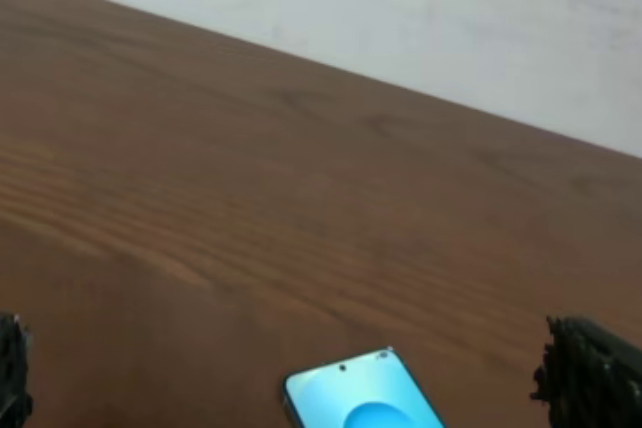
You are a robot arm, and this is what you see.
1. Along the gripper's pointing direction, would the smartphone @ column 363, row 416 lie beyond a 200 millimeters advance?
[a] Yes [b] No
[b] No
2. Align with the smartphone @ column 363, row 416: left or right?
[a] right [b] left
[a] right
